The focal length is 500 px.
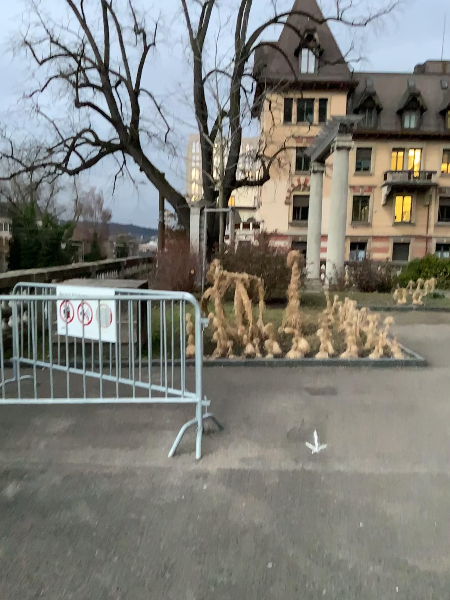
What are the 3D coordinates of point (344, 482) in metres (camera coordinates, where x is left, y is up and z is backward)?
(-0.74, -1.16, -3.06)

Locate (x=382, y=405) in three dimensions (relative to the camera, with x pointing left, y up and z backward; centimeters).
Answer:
(-143, -102, -452)

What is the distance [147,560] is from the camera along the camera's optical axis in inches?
92.2

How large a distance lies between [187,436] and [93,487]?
2.90ft

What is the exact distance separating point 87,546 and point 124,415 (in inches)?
73.8

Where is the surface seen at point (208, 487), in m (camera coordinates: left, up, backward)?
(0.09, -1.18, -3.04)

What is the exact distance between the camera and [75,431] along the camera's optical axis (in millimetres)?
3959

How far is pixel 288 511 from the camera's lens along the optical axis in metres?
2.74

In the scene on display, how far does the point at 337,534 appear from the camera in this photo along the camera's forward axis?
8.27 ft

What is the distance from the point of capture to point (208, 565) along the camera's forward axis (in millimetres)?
2293

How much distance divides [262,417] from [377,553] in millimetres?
1959

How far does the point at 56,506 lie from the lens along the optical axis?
286 centimetres

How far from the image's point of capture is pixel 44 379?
4.40 meters

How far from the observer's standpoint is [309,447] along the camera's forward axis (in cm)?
359

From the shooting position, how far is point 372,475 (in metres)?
3.15
